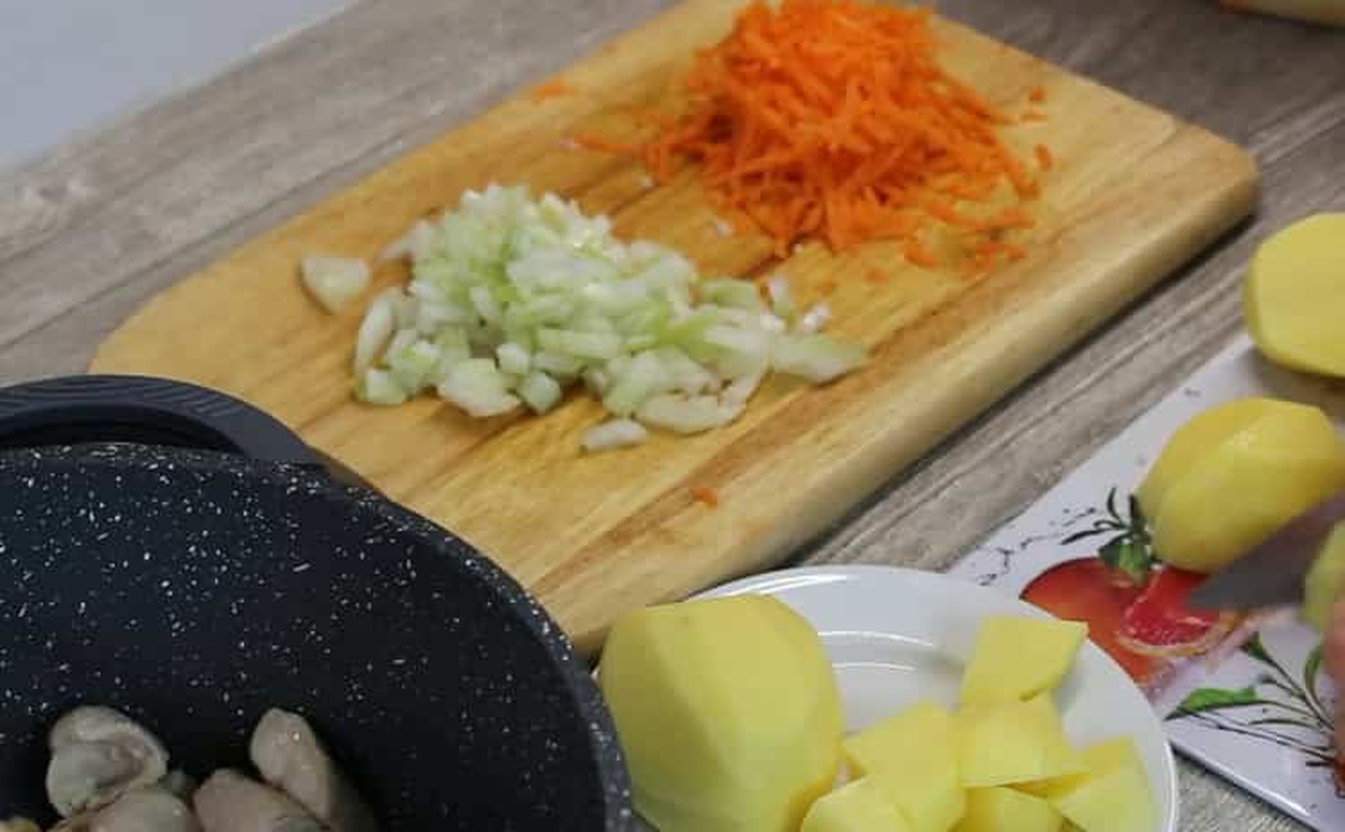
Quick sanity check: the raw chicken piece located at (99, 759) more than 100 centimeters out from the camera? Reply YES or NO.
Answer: NO
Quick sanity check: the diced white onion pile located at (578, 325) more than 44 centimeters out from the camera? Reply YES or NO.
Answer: YES
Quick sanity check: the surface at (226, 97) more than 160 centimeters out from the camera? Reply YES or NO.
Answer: NO
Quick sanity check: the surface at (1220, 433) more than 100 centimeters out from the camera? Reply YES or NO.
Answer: NO
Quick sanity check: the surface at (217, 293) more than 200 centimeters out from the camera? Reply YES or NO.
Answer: NO
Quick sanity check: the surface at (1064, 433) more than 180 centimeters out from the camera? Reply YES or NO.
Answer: NO
